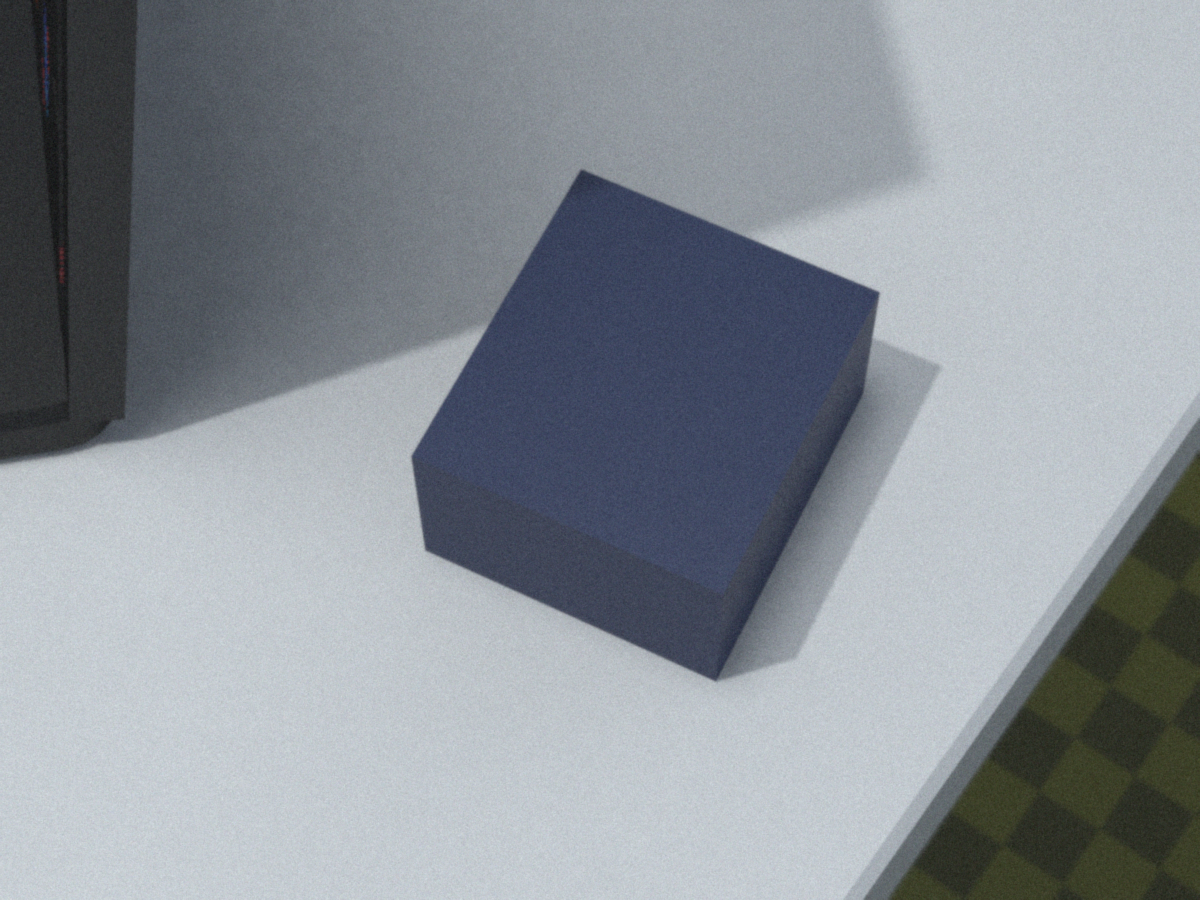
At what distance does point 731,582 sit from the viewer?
35.9 centimetres

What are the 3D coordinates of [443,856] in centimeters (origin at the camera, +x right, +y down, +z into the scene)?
(-2.2, 5.6, 37.2)

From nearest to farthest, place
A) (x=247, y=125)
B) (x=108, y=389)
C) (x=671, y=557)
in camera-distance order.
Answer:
(x=671, y=557)
(x=108, y=389)
(x=247, y=125)

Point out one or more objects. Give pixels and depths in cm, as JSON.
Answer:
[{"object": "block", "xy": [645, 422], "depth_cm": 36.9}]

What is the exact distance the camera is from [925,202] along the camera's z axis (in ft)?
1.380

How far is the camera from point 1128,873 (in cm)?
122.7

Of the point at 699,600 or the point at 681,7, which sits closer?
the point at 699,600

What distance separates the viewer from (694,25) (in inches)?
17.18

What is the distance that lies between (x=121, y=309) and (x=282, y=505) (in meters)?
0.044

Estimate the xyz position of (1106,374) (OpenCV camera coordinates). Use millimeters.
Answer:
(76, -11, 406)

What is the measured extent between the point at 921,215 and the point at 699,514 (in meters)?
0.081

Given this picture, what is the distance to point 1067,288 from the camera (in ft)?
1.356

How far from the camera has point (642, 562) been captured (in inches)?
14.19

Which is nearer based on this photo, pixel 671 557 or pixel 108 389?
pixel 671 557

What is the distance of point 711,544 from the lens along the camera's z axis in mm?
360

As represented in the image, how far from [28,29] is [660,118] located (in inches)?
3.94

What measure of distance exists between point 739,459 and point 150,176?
0.378 feet

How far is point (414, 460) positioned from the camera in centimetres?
36.7
